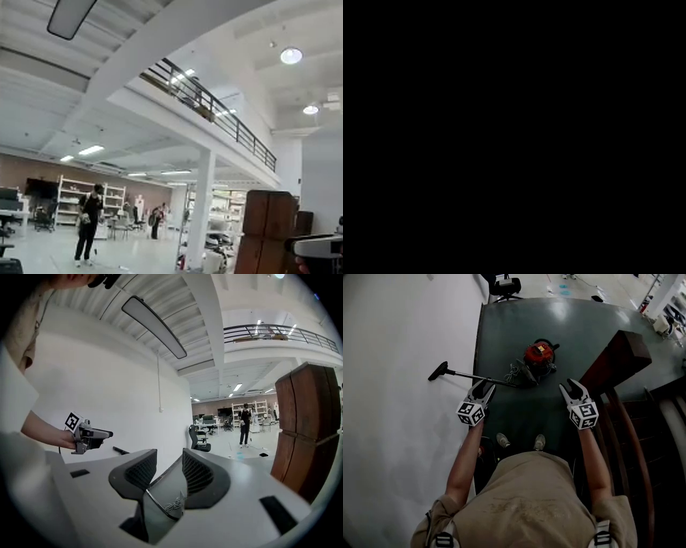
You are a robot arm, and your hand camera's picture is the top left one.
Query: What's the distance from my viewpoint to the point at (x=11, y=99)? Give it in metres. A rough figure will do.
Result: 2.54 metres
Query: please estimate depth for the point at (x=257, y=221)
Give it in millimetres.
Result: 567 millimetres
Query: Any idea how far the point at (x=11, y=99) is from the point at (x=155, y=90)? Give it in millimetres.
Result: 2413 millimetres
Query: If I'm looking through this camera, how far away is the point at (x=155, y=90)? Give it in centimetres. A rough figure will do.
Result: 274 centimetres
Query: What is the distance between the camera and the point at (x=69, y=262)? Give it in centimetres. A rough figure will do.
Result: 267 centimetres
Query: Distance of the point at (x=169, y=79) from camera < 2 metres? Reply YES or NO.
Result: NO
